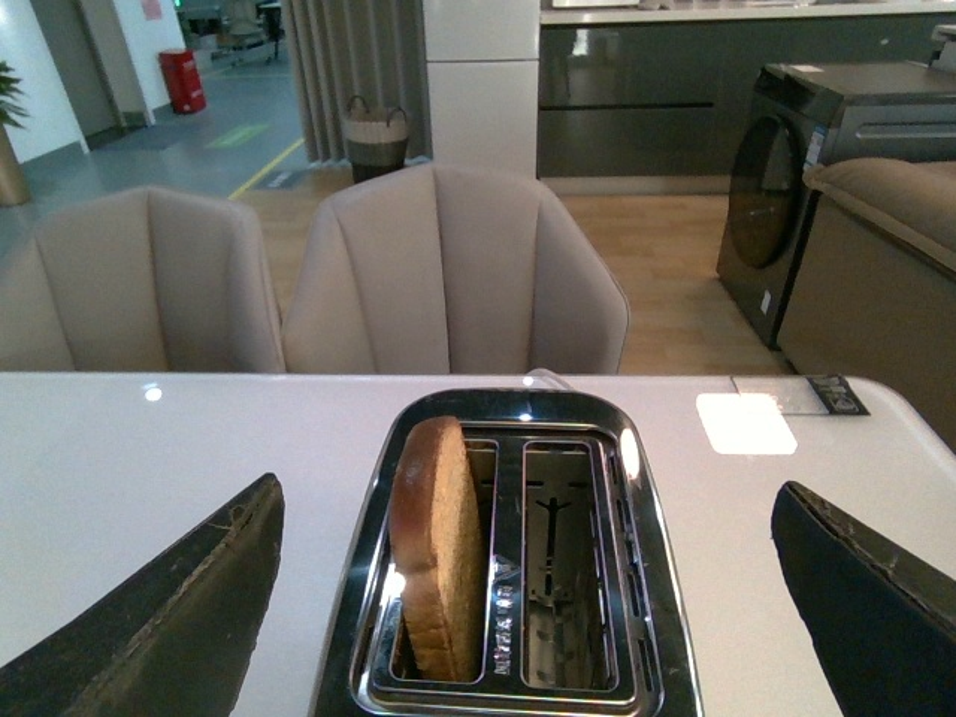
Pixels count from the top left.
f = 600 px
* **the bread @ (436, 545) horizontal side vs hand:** left
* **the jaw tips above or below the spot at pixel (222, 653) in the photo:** above
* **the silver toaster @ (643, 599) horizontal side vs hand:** right
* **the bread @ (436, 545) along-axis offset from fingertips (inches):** 3.9
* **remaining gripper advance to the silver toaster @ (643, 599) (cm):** 9.2
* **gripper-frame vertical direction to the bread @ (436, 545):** down
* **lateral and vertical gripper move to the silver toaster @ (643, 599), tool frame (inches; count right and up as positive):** 2.4, -5.6
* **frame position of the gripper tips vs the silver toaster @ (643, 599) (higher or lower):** higher
